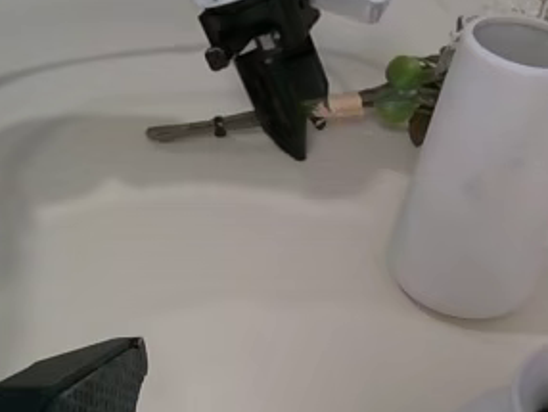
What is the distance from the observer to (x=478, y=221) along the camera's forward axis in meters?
0.339

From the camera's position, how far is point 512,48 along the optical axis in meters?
0.330

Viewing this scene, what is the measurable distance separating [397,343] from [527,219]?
8.9 centimetres

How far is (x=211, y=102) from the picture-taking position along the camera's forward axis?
0.518 m

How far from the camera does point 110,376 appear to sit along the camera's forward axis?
0.091 meters

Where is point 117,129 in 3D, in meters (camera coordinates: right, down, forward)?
(-0.096, -0.047, 0.493)

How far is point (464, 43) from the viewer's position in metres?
0.316

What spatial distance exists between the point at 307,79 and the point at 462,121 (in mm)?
147

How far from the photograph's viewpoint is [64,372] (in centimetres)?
8.2

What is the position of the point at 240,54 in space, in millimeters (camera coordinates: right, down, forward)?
(-18, -84, 443)

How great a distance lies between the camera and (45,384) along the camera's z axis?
0.077 m

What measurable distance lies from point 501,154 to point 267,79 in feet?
0.547

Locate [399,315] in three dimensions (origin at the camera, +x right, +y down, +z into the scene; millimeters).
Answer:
(64, 56, 381)

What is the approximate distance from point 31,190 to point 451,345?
0.250 meters

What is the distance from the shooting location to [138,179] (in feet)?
1.501

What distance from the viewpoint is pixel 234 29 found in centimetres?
43.3

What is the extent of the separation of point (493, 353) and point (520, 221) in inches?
2.82
